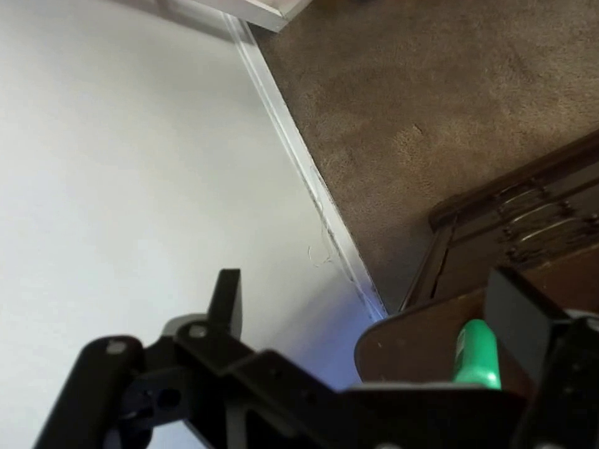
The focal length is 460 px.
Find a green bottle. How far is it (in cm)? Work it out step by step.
Pixel: (475, 347)
Edges: (456, 351), (497, 354)
Apparent size = sqrt((497 - 456)^2 + (354 - 351)^2) = 41 px
Actual size: about 2.4 cm
Distance = focal length * actual size / apparent size = 460 * 2.4 / 41 = 26.9 cm
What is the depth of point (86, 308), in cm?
46.4
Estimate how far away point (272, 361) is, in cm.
9.5
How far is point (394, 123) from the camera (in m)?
1.068
